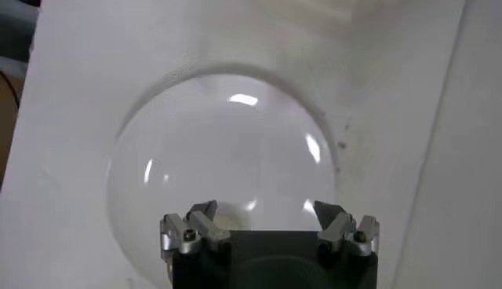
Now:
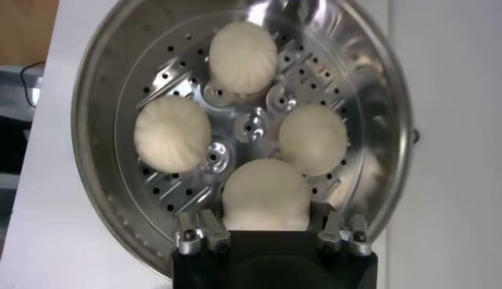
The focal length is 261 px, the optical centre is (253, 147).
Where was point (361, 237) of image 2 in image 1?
on the gripper
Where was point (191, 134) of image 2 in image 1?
out of view
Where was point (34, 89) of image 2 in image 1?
out of view
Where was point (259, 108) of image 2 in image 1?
out of view
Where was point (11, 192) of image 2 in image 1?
[30, 25]
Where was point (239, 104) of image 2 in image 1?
out of view
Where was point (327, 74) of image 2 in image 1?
out of view
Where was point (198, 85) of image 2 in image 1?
out of view
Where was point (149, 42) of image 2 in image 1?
out of view
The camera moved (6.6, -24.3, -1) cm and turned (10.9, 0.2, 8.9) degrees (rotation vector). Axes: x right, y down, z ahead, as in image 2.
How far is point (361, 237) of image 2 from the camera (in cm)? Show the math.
Match in image 1: it moves with the camera, so can't triangulate
Estimated depth ≈ 15.0 cm
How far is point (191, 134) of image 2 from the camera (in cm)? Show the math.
Match in image 1: out of view, so can't triangulate
Estimated depth ≈ 24.2 cm
